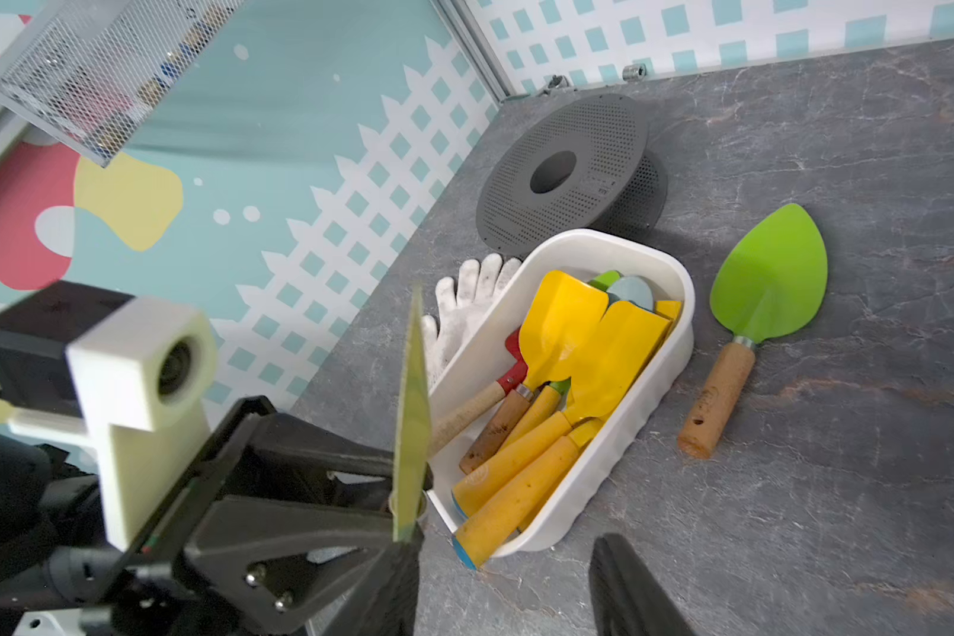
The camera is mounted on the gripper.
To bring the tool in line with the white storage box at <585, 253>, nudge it right.
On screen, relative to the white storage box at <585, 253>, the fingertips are lower.
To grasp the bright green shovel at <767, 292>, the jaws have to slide right.
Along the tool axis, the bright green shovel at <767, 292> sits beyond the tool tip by 9 inches.
